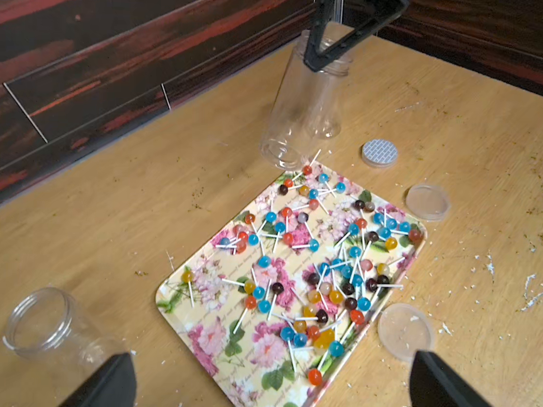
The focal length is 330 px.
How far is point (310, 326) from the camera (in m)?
0.359
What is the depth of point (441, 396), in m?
0.073
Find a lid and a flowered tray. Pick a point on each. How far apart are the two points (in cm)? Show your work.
Lid: at (427, 200), depth ~ 45.8 cm
Flowered tray: at (246, 360), depth ~ 34.6 cm
Gap in the image plane ~ 29.0 cm
Depth gap = 45.8 - 34.6 = 11.2 cm
Total distance = sqrt(gap in the image plane**2 + depth gap**2) = sqrt(29.0**2 + 11.2**2) = 31.1 cm
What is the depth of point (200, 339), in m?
0.363
